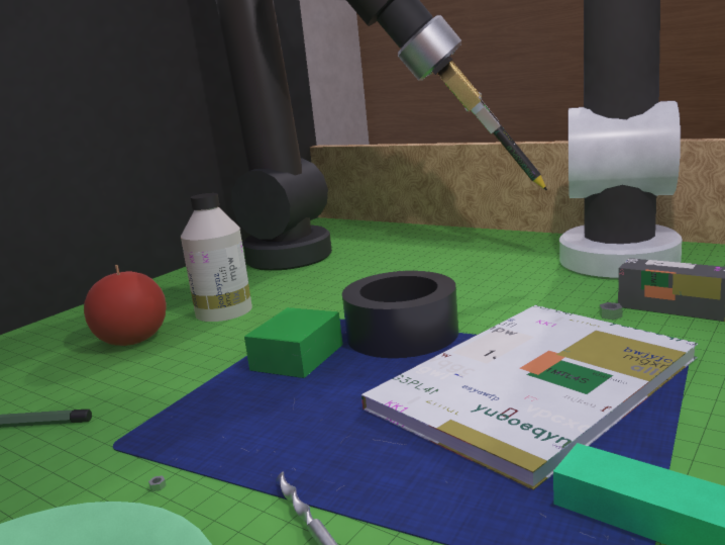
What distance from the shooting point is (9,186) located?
764 millimetres

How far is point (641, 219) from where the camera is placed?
2.436 ft

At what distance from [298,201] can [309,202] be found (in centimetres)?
3.2

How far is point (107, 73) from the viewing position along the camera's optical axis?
0.848 m

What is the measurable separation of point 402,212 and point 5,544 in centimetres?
81.3

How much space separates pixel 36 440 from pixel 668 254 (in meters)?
0.654

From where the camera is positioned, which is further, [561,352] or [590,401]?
[561,352]

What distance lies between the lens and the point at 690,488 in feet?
1.159

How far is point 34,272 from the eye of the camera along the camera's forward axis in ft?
2.618

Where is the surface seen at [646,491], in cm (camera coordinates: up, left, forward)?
(-11.8, -15.4, 35.5)

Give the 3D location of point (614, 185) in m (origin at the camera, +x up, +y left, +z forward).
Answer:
(0.097, -0.282, 0.733)

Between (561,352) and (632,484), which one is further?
(561,352)

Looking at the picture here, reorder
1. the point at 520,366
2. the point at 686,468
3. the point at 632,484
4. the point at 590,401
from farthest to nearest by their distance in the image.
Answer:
the point at 520,366, the point at 590,401, the point at 686,468, the point at 632,484

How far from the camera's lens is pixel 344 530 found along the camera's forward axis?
15.20 inches

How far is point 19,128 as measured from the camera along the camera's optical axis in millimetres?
767

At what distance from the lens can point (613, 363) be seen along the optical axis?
519mm

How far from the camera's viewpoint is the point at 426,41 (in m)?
0.726

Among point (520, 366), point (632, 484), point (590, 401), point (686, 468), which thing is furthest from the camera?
point (520, 366)

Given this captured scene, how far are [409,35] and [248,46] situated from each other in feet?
0.759

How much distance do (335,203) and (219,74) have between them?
0.306 m

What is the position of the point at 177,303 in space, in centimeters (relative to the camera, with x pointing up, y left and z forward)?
(-3.9, 23.0, 81.7)

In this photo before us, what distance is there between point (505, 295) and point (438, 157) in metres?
0.366

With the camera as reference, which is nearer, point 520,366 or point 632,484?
point 632,484
